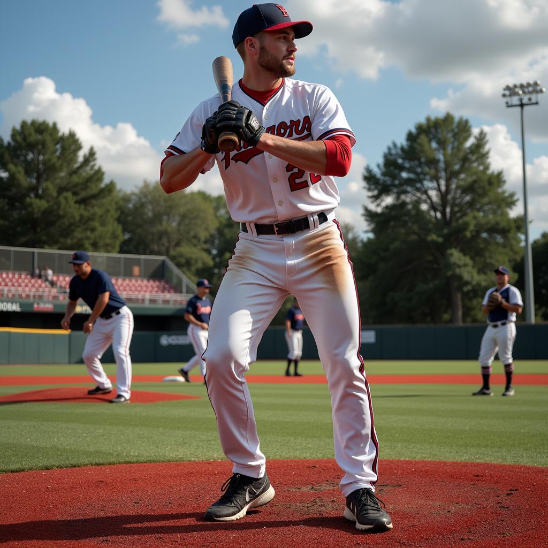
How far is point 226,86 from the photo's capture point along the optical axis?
339 centimetres

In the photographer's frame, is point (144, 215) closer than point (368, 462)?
No

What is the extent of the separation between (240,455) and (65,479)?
1.50m

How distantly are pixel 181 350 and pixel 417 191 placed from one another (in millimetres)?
25515

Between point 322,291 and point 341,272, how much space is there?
146 mm

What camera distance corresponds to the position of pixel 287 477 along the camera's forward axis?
13.6ft

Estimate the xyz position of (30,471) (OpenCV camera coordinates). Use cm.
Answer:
(-172, 139, 457)

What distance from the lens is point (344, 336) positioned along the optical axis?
10.7ft

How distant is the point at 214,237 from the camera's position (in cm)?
7069

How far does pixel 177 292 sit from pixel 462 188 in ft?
73.4

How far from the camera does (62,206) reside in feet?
163

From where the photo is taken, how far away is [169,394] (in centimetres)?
1039

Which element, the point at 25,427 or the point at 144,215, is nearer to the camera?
the point at 25,427

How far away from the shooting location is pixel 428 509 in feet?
10.7

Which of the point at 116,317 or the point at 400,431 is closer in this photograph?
the point at 400,431

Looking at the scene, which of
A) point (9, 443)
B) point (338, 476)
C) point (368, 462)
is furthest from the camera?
point (9, 443)

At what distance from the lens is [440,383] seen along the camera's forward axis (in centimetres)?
1505

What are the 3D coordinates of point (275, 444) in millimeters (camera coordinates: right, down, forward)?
(17, 1524, 5777)

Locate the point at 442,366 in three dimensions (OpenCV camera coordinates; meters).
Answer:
(6.16, 3.38, 23.70)

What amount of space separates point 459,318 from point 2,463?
43.8 metres

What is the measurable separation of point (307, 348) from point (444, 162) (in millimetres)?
23000

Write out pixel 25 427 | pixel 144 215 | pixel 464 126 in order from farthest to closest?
1. pixel 144 215
2. pixel 464 126
3. pixel 25 427

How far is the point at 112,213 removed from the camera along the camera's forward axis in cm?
5394
